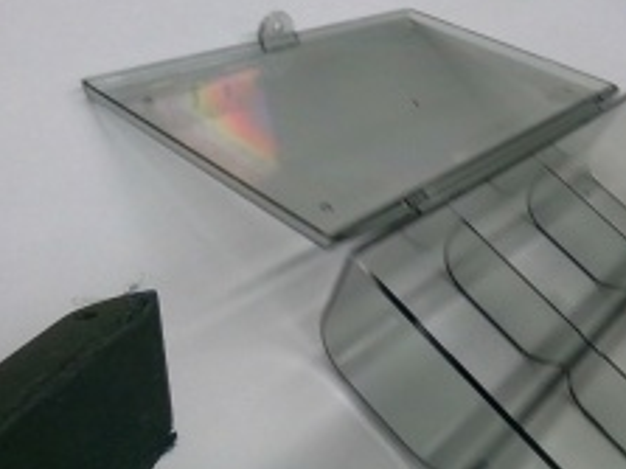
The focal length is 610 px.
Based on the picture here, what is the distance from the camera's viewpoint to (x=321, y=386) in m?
0.182

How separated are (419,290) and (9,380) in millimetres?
159

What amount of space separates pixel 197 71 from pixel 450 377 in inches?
6.79

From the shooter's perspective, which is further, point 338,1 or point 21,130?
point 338,1

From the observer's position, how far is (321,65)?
0.935ft

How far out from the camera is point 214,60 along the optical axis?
10.54 inches

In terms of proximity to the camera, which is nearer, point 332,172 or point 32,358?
point 32,358

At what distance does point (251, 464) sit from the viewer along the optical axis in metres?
0.162

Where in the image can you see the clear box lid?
(349, 110)

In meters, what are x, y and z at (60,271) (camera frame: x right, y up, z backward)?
(-0.071, -0.011, -0.187)

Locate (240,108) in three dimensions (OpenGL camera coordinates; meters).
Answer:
(-0.027, 0.050, -0.253)

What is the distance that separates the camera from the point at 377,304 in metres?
0.154

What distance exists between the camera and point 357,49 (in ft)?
0.990

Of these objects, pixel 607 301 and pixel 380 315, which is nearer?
pixel 380 315

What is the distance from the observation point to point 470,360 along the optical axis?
0.646ft

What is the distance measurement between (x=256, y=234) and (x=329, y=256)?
26 millimetres

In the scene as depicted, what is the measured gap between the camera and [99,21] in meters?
0.265

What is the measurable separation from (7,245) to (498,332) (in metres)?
0.156
